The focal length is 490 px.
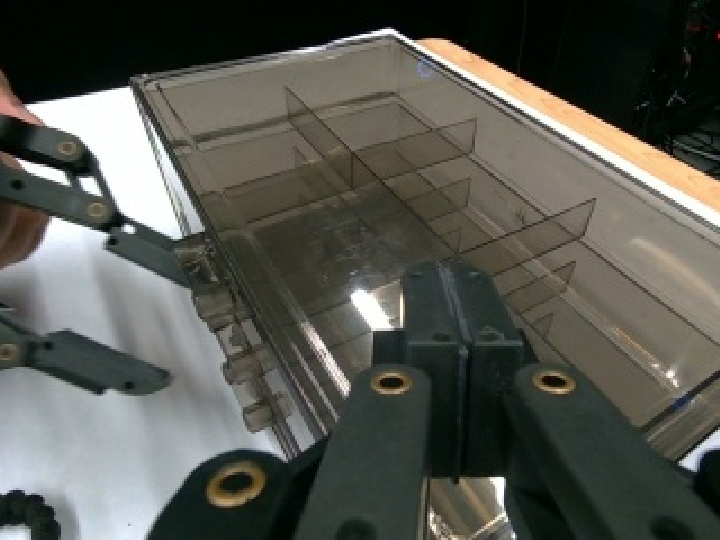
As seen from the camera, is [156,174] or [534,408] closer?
[534,408]

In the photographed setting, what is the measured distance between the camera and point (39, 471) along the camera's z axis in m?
0.202

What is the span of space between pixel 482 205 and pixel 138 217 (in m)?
0.216

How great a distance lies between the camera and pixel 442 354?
76mm

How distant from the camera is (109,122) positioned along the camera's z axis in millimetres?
408

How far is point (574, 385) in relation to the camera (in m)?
0.065

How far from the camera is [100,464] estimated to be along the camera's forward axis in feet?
0.666

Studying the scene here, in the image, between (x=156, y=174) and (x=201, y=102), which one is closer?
(x=201, y=102)

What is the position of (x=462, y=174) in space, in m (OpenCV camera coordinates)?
(0.050, -0.047, 0.235)

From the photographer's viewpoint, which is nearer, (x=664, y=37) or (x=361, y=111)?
(x=361, y=111)

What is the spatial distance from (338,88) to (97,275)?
0.167 meters

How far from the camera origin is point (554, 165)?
0.190m

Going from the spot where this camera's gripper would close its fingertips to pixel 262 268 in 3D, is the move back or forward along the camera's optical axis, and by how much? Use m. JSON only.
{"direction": "forward", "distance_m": 0.019}

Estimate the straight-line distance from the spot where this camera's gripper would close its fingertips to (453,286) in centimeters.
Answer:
1.7

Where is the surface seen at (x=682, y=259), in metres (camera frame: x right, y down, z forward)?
(0.106, -0.003, 0.152)

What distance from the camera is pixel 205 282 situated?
0.149 metres

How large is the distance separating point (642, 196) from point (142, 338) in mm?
229

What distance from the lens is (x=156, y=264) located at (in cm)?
17.0

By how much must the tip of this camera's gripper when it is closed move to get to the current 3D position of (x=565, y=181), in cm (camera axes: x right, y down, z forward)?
(6.3, -4.2, 7.5)

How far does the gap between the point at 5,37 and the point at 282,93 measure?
2.166 feet

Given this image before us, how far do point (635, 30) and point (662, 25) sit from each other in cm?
7.6

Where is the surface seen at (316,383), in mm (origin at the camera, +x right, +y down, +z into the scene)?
(-8, 22, 94)

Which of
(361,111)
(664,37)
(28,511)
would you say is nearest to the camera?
(28,511)

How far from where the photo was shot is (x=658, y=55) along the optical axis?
1488 millimetres

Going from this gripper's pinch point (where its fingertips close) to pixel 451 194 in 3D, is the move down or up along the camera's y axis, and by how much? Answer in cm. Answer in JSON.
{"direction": "up", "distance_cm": 4.3}

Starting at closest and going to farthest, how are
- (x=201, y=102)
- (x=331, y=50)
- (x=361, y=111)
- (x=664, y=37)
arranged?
1. (x=201, y=102)
2. (x=331, y=50)
3. (x=361, y=111)
4. (x=664, y=37)

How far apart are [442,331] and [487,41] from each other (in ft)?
4.707
